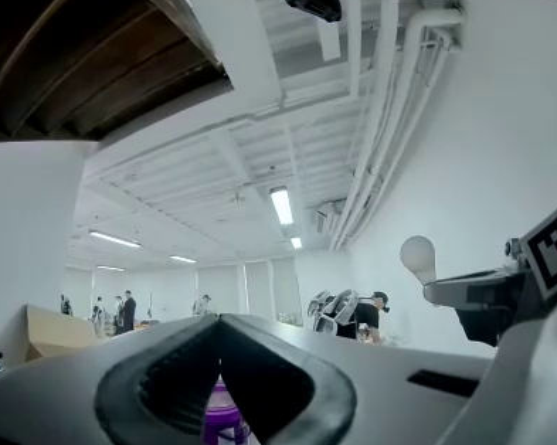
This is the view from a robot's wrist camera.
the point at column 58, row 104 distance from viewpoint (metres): 0.67
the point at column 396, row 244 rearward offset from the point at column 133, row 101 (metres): 1.75
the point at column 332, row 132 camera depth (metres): 2.04
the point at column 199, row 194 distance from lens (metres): 2.67
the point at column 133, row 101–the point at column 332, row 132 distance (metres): 1.75
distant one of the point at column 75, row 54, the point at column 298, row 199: point at column 298, row 199
